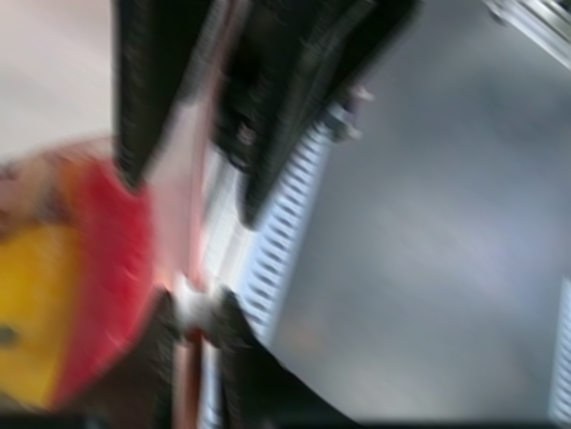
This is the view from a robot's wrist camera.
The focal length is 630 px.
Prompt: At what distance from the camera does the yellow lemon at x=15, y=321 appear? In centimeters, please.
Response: 24.6

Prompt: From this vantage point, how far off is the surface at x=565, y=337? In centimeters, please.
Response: 71.1

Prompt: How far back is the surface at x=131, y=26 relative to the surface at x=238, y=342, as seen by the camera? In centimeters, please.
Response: 2.3

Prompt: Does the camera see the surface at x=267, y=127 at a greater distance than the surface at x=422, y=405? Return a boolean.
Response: False

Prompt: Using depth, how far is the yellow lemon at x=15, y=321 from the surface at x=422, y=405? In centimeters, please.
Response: 42.7

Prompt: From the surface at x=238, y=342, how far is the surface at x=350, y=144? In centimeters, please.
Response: 51.6

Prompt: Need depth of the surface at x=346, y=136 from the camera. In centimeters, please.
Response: 61.3

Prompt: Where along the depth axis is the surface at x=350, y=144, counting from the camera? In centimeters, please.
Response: 61.3

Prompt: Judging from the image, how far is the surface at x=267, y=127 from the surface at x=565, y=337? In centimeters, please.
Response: 66.3

